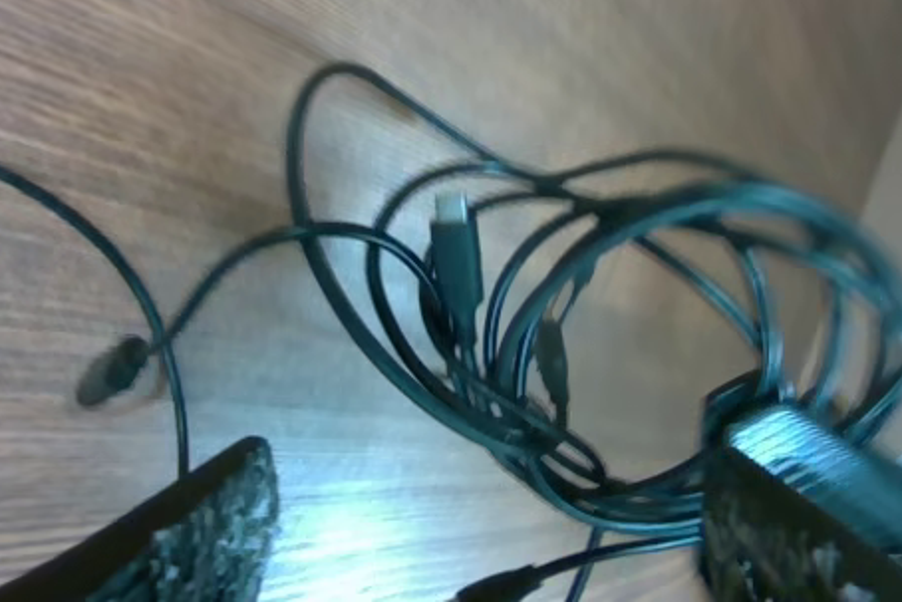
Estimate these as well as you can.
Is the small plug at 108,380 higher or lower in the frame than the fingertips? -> higher
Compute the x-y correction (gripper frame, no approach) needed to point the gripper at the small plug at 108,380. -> 128 mm left; 60 mm down
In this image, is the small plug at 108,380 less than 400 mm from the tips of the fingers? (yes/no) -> yes
